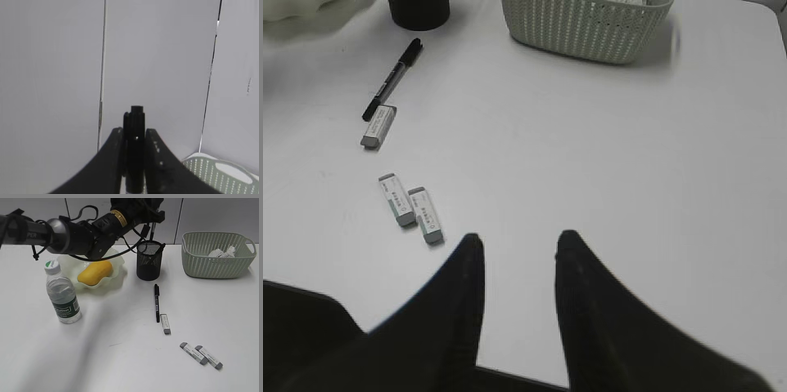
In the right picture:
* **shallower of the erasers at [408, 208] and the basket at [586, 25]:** The erasers.
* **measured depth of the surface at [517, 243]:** 36 centimeters.
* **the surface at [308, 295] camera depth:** 33 centimeters.
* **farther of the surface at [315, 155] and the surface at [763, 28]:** The surface at [763, 28].
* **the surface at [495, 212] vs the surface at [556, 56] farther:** The surface at [556, 56].
